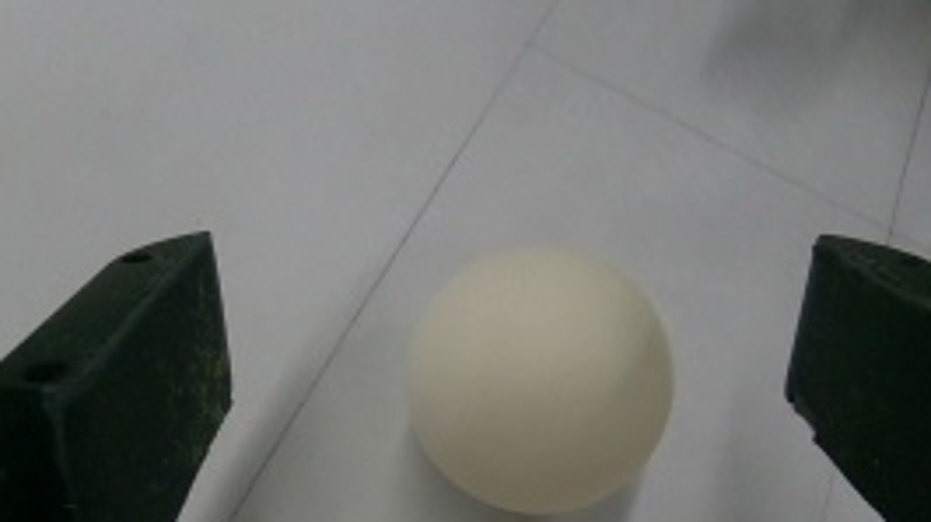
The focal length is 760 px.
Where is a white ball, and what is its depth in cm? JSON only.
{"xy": [540, 362], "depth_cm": 9.8}
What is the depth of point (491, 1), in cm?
17.8
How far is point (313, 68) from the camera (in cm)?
15.9
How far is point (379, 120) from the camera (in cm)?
15.7
